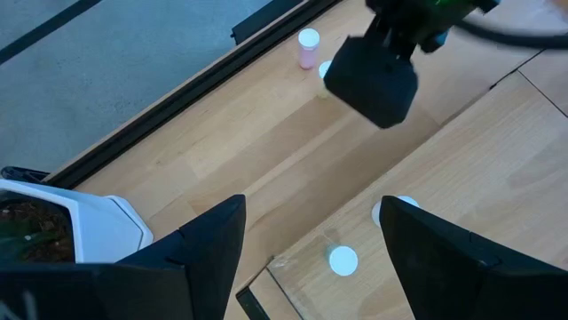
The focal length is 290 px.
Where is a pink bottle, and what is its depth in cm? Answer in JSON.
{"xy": [308, 36], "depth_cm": 37.1}
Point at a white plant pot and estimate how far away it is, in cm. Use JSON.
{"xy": [111, 231], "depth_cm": 29.3}
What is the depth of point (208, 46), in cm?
136.3
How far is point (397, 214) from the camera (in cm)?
9.1
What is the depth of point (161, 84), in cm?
132.5
